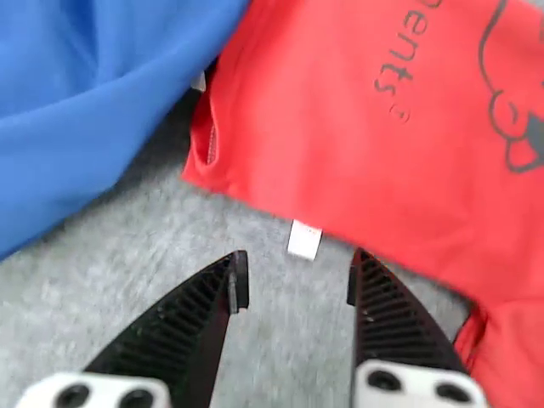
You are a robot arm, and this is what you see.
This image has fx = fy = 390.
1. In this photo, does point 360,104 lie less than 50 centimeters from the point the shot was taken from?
Yes.
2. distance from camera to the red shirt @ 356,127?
I'd estimate 18.5 centimeters.
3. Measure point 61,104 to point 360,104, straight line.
Just about 12.8 centimeters.
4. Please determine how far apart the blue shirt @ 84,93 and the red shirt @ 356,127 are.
Around 11.8 centimeters.
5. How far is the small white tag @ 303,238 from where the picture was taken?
I'd estimate 20.9 centimeters.
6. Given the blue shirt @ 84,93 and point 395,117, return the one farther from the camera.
Point 395,117, by depth.
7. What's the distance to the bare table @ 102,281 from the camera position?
About 20.7 centimeters.
